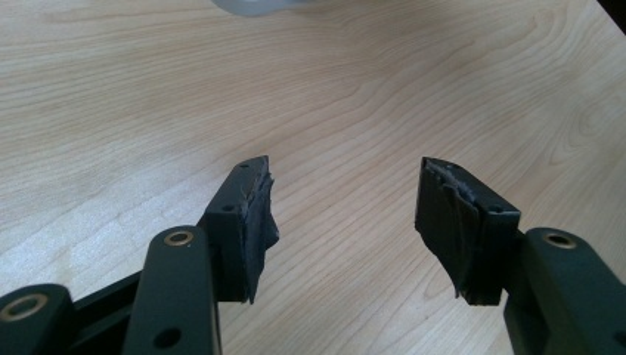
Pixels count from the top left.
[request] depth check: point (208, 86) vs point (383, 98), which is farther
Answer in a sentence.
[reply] Of point (208, 86) and point (383, 98), the one with the larger depth is point (383, 98).
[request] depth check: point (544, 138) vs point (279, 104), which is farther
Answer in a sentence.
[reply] Of point (544, 138) and point (279, 104), the one with the larger depth is point (544, 138).
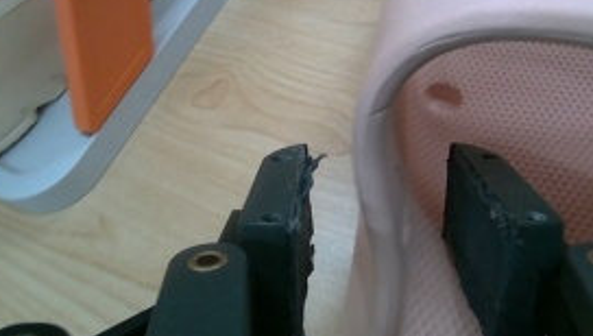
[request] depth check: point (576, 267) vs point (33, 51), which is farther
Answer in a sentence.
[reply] Of point (576, 267) and point (33, 51), the one with the larger depth is point (33, 51).
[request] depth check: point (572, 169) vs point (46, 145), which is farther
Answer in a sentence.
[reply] Of point (572, 169) and point (46, 145), the one with the larger depth is point (46, 145).
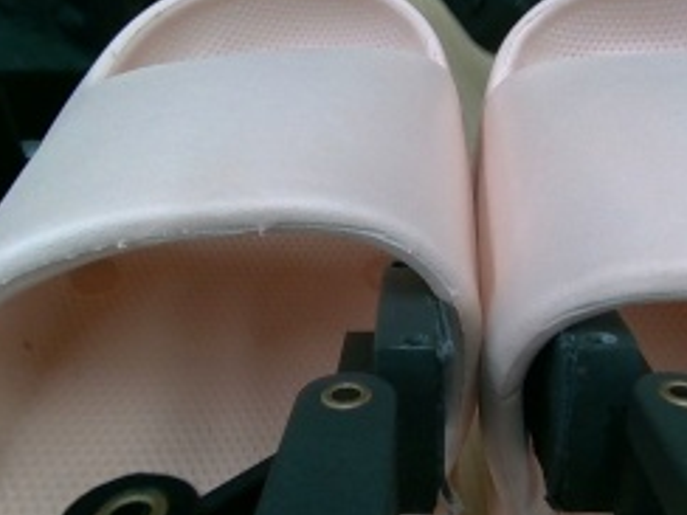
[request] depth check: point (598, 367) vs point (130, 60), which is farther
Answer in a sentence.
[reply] Of point (598, 367) and point (130, 60), the one with the larger depth is point (130, 60).
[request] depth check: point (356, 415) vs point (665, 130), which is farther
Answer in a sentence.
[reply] Of point (356, 415) and point (665, 130), the one with the larger depth is point (665, 130).
